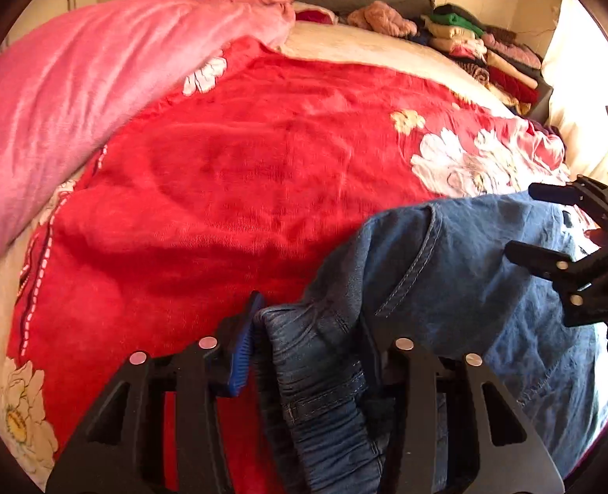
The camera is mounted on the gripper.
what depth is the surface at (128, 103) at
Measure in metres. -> 0.186 m.
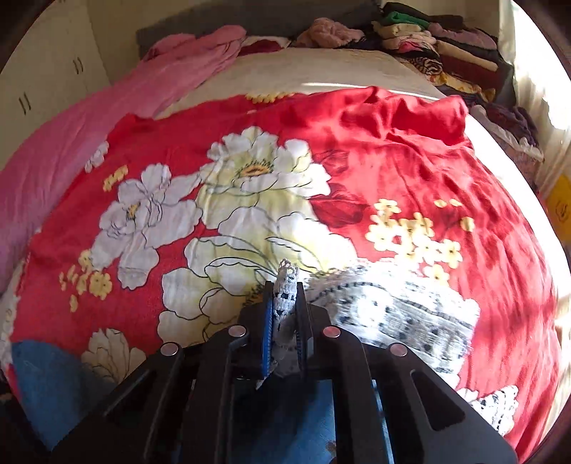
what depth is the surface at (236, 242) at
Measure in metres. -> 0.177 m.
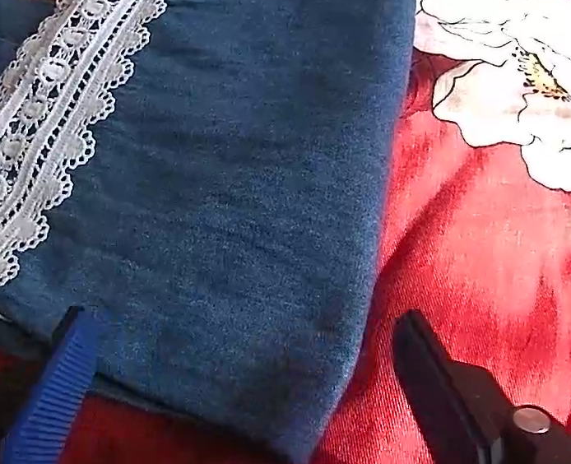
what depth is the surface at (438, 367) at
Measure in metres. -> 0.092 m.
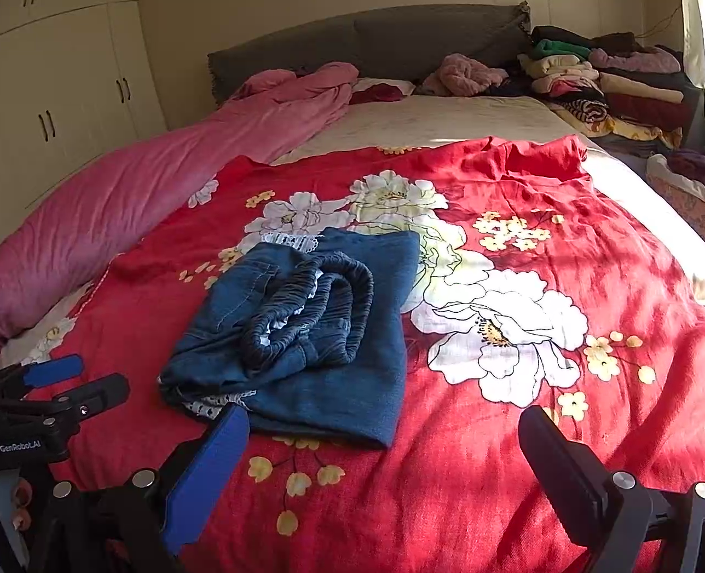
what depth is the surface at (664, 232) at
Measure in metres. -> 0.320 m.
